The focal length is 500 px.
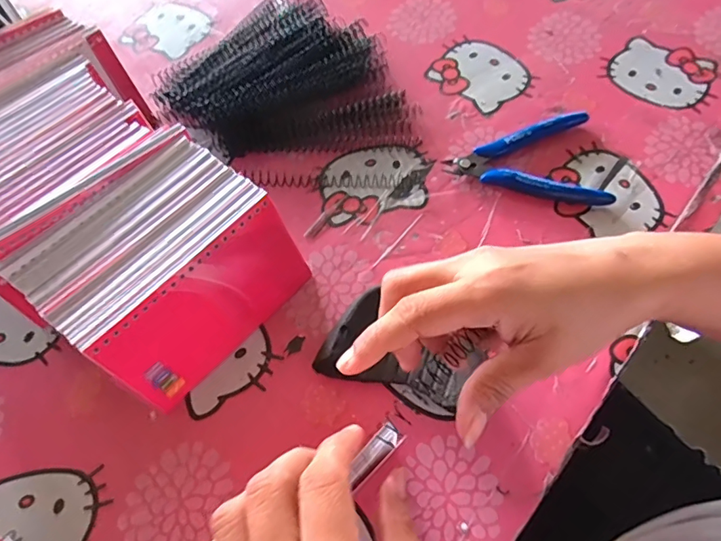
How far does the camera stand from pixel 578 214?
370mm

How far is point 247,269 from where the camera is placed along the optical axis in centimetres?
31.4

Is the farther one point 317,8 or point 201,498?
point 317,8

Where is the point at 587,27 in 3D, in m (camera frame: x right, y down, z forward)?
(0.205, -0.219, 0.453)

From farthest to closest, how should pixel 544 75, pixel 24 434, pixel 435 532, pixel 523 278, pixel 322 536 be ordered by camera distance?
pixel 544 75, pixel 24 434, pixel 435 532, pixel 523 278, pixel 322 536

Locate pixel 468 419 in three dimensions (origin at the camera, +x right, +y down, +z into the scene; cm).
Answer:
(4.8, 6.7, 22.5)

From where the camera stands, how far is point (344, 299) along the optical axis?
1.146 feet

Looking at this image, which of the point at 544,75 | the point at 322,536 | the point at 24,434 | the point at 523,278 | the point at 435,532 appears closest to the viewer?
the point at 322,536

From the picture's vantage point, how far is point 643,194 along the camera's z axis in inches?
14.70

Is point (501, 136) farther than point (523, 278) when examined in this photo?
Yes

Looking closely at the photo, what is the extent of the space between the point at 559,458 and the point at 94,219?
30.9cm

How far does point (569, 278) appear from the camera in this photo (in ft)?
0.71

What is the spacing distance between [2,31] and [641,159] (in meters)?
0.49

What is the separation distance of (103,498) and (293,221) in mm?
216

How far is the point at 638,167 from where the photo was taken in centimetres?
38.8

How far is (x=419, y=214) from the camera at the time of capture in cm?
37.8

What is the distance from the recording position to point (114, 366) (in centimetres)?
27.4

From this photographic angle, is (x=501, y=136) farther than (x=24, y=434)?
Yes

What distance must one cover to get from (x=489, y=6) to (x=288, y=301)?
1.127 ft

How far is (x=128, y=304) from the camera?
27.0 cm

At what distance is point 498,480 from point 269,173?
26.8 cm

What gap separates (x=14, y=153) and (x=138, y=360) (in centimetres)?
16.5

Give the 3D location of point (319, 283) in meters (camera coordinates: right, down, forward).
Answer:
(-0.029, 0.010, 0.356)
